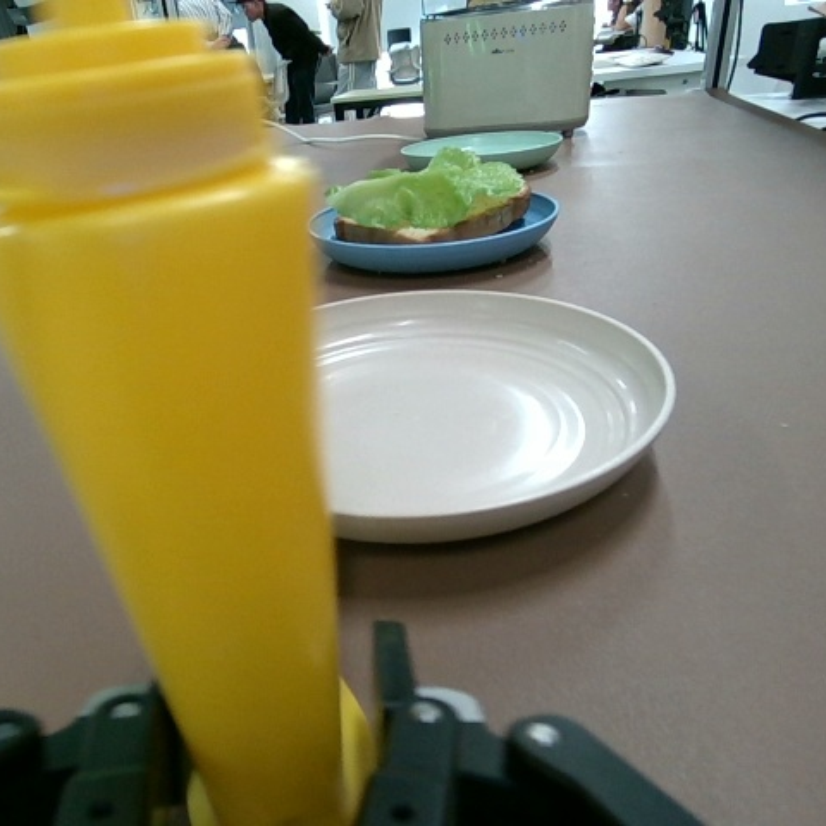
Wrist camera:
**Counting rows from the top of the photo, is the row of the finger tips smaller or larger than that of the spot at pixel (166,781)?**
smaller

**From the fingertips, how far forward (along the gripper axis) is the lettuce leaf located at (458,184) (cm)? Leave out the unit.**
35.4

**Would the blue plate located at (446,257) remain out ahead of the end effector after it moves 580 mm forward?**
no

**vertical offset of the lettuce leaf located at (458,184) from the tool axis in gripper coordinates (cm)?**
up 19.2

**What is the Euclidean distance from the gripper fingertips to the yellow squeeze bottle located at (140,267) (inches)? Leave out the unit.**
4.8

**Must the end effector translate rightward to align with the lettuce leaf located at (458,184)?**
yes

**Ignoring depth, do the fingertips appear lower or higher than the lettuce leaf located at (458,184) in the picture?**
lower

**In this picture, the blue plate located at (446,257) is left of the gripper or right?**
right

